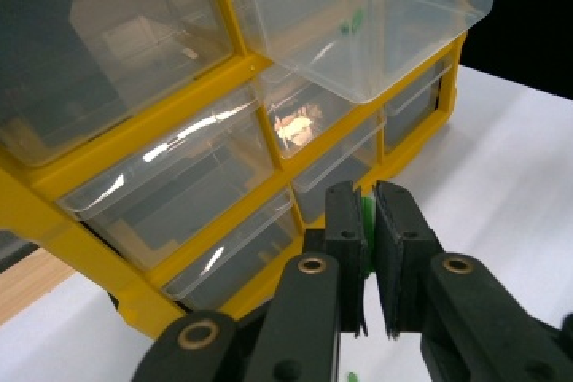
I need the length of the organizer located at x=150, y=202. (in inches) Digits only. 4.3
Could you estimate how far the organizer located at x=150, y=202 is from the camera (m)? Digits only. 0.199
